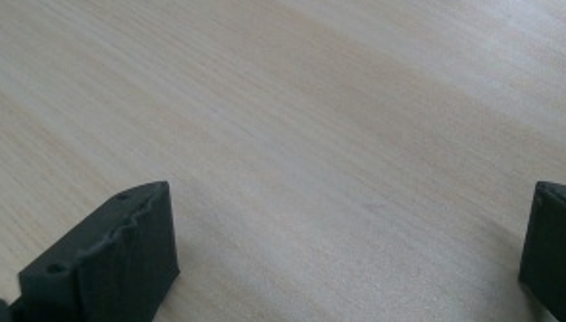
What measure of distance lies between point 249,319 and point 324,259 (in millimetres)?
23

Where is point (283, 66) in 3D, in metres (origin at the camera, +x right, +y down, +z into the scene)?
(0.001, -0.030, 0.136)

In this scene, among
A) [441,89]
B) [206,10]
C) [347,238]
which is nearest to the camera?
[347,238]

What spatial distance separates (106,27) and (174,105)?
43 mm

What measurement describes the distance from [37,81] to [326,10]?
97mm

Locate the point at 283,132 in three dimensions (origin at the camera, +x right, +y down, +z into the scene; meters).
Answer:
(0.001, -0.008, 0.124)

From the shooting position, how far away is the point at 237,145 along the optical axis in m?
0.122

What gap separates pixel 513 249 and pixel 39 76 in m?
0.150

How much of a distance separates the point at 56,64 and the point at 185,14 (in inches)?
1.77

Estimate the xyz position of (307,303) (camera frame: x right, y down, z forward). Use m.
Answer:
(0.006, 0.034, 0.100)

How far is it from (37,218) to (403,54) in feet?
0.387

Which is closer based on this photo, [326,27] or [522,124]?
[522,124]

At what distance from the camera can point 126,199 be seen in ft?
0.260

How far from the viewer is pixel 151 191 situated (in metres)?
0.081

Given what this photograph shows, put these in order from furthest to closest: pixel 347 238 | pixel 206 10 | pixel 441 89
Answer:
pixel 206 10
pixel 441 89
pixel 347 238

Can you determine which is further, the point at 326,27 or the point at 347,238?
the point at 326,27

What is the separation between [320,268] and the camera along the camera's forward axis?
0.340 ft

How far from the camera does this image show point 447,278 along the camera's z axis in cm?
10.1

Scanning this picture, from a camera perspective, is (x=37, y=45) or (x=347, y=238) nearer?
(x=347, y=238)

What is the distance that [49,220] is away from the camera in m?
0.114

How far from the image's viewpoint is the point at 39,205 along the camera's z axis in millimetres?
117

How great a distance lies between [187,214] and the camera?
11.3 centimetres

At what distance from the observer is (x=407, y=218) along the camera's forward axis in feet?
0.356
